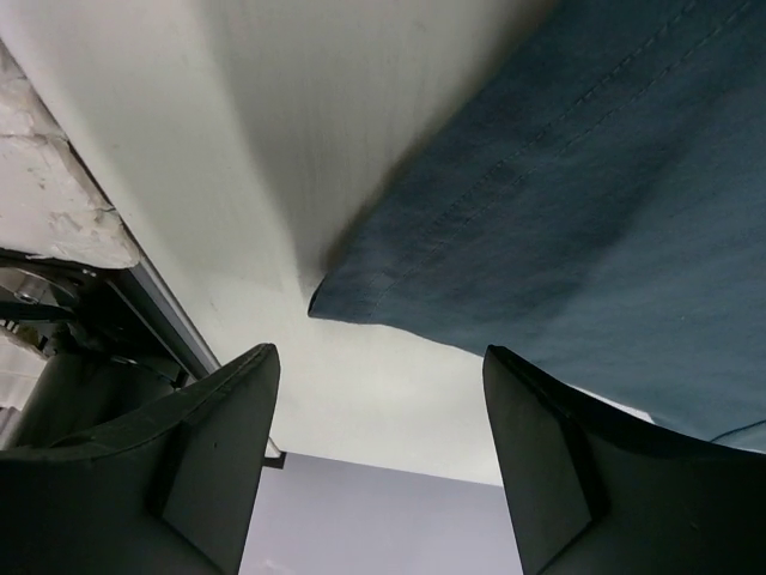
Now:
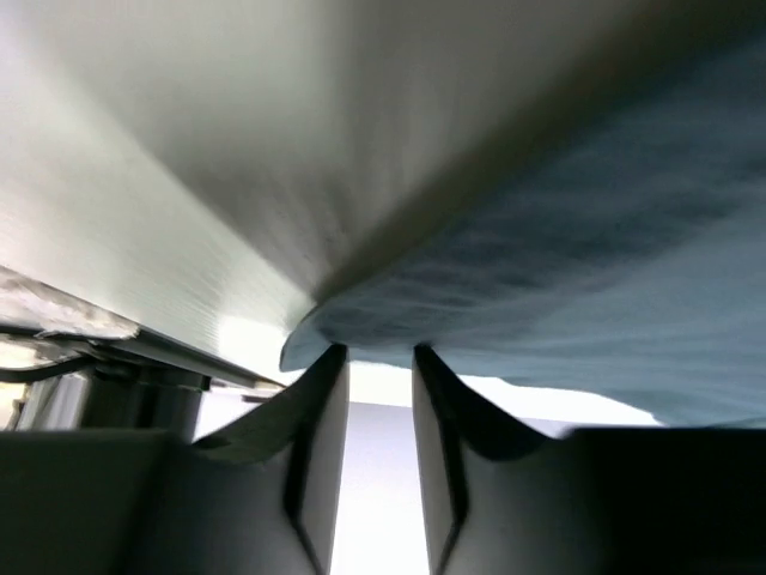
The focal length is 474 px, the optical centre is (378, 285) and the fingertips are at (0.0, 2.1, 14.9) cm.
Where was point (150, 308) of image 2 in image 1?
[166, 220]
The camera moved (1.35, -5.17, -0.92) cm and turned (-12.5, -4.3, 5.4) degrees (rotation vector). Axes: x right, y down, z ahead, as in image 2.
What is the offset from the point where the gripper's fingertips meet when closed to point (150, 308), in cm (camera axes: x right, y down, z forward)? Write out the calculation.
In image 1: (166, 220)
Lens distortion: small
With the camera's turn undone = (166, 220) rotated by (12.5, 4.3, -5.4) degrees = (188, 133)
Disparity in y = 133 − 308 = -175 px
Pixels from centre = 133 − 285 = -152 px
Depth = (focal length × move down − pixels from centre × move ahead) / disparity = (474 × (-5.17) − (-152) × (-0.92)) / (-175) = (-2450.58 − 139.84) / (-175) = -2590.42 / (-175) = 14.8 cm
Right of the camera = (x − centre x) × depth / focal length = (150 − 378) × 14.8 / 474 = -7.1 cm
Down from the camera = (y − centre y) × depth / focal length = (308 − 285) × 14.8 / 474 = 0.7 cm
From the fingertips = (right, down, depth) − fingertips = (-7.1, 0.7, 14.8) − (0.0, 2.1, 14.9) = (-7.1, -1.4, -0.1) cm
Between the fingers? no
